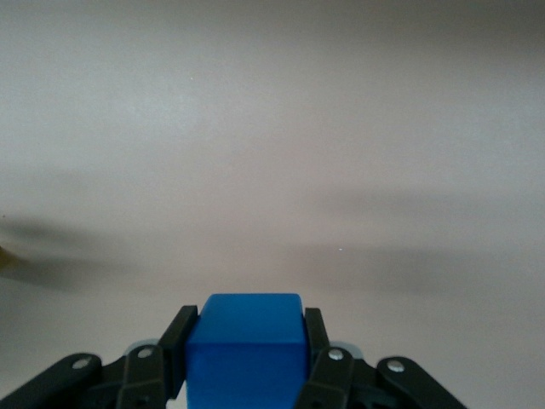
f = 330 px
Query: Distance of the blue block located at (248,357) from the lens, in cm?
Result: It's about 12.7 cm away.
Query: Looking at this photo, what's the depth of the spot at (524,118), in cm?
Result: 39.5 cm.
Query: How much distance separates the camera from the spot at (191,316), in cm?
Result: It's roughly 14.5 cm from the lens.
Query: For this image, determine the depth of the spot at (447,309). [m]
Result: The camera is 0.445 m from the spot at (447,309).
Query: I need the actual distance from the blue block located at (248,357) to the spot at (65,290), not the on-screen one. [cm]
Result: About 46.4 cm, straight-line.
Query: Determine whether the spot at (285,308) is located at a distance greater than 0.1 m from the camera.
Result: yes
